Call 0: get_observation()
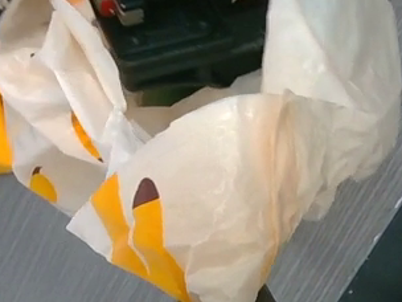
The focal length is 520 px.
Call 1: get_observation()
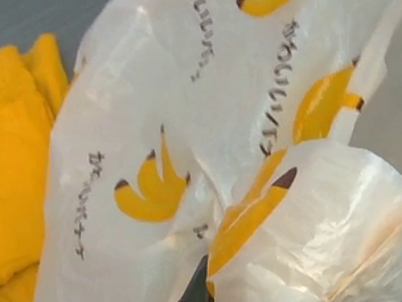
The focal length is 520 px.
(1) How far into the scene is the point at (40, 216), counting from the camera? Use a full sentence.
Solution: In camera coordinates, the point at (40, 216) has a depth of 46.5 cm.
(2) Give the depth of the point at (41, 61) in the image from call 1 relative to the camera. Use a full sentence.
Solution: The point at (41, 61) in the image from call 1 has a depth from the camera of 55.1 cm.
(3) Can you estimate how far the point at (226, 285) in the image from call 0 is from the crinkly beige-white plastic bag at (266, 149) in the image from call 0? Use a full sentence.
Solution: A string stretched from the crinkly beige-white plastic bag at (266, 149) in the image from call 0 to the point at (226, 285) in the image from call 0 would measure 2.8 cm.
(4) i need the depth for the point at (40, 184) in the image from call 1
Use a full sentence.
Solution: In camera coordinates, the point at (40, 184) in the image from call 1 has a depth of 48.7 cm.
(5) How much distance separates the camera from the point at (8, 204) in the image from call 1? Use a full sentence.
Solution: From the lens, the point at (8, 204) in the image from call 1 is about 48.4 cm away.
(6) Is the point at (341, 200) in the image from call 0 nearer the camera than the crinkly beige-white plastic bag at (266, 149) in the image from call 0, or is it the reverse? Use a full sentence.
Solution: Looking at the point at (341, 200) in the image from call 0 and the crinkly beige-white plastic bag at (266, 149) in the image from call 0, the camera sits closer to the crinkly beige-white plastic bag at (266, 149) in the image from call 0.
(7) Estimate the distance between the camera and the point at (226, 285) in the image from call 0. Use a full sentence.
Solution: The depth of the point at (226, 285) in the image from call 0 is 10.0 cm.
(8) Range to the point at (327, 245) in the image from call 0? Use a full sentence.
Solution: The distance between the camera and the point at (327, 245) in the image from call 0 comes out to 33.8 cm.
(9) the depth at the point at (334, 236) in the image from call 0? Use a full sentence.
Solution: The distance between the camera and the point at (334, 236) in the image from call 0 comes out to 33.6 cm.
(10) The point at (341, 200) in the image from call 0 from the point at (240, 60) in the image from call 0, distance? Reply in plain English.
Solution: Straight-line distance, the point at (341, 200) in the image from call 0 to the point at (240, 60) in the image from call 0: 13.3 cm.
